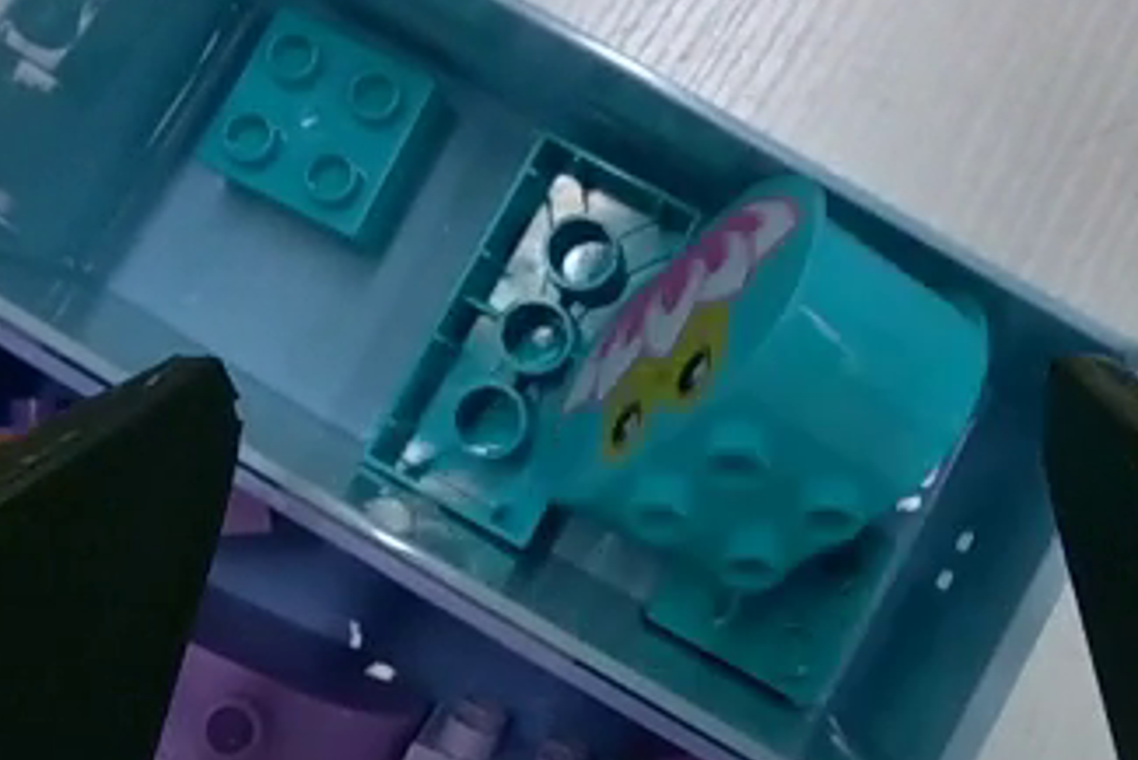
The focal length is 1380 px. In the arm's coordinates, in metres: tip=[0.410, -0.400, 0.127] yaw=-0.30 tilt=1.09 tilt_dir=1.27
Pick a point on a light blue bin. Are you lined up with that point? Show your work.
Light blue bin: at (61, 61)
Spot straight below the gripper: (638, 414)
Error right in the picture ~ -0.087 m
Error up in the picture ~ 0.054 m
Picture right, in the arm's axes = (cos(yaw), sin(yaw)) = (cos(-0.30), sin(-0.30)) = (0.955, -0.296)
Picture up, in the arm's axes = (-sin(yaw), cos(yaw)) = (0.296, 0.955)
Move = error right * picture right + error up * picture up = -0.087 * (0.955, -0.296) + 0.054 * (0.296, 0.955) = (-0.067, 0.077) m
New position = tip + move = (0.410, -0.400) + (-0.067, 0.077) = (0.343, -0.323) m
Distance to move = sqrt((-0.067)**2 + 0.077**2) = 0.102 m
Lined up (within 0.02 m)? 0.102 >= 0.02, so no
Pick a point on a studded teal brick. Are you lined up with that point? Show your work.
Studded teal brick: at (505, 358)
Spot straight below the gripper: (638, 414)
Error right in the picture ~ -0.023 m
Error up in the picture ~ 0.013 m
Picture right, in the arm's axes = (cos(yaw), sin(yaw)) = (cos(-0.30), sin(-0.30)) = (0.955, -0.296)
Picture up, in the arm's axes = (-sin(yaw), cos(yaw)) = (0.296, 0.955)
Move = error right * picture right + error up * picture up = -0.023 * (0.955, -0.296) + 0.013 * (0.296, 0.955) = (-0.018, 0.019) m
New position = tip + move = (0.410, -0.400) + (-0.018, 0.019) = (0.392, -0.381) m
Distance to move = sqrt((-0.018)**2 + 0.019**2) = 0.026 m
Lined up (within 0.02 m)? 0.026 >= 0.02, so no
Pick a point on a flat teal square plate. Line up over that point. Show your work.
Flat teal square plate: at (330, 113)
Spot straight below the gripper: (638, 414)
Error right in the picture ~ -0.054 m
Error up in the picture ~ 0.055 m
Picture right, in the arm's axes = (cos(yaw), sin(yaw)) = (cos(-0.30), sin(-0.30)) = (0.955, -0.296)
Picture up, in the arm's axes = (-sin(yaw), cos(yaw)) = (0.296, 0.955)
Move = error right * picture right + error up * picture up = -0.054 * (0.955, -0.296) + 0.055 * (0.296, 0.955) = (-0.035, 0.069) m
New position = tip + move = (0.410, -0.400) + (-0.035, 0.069) = (0.375, -0.331) m
Distance to move = sqrt((-0.035)**2 + 0.069**2) = 0.077 m
Already lined up (within 0.02 m)? 0.077 >= 0.02, so no
